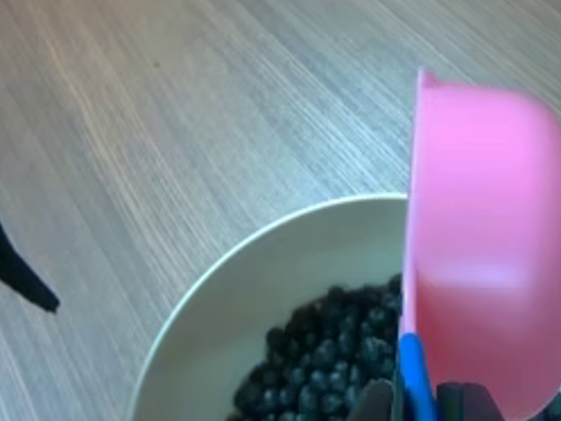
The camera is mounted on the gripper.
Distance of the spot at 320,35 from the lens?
47.1 cm

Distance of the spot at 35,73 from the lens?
53.7 cm

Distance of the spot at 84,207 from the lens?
46.5 cm

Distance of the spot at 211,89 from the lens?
47.9 cm

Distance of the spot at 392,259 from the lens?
30.8 cm

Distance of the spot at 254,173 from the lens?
43.6 cm

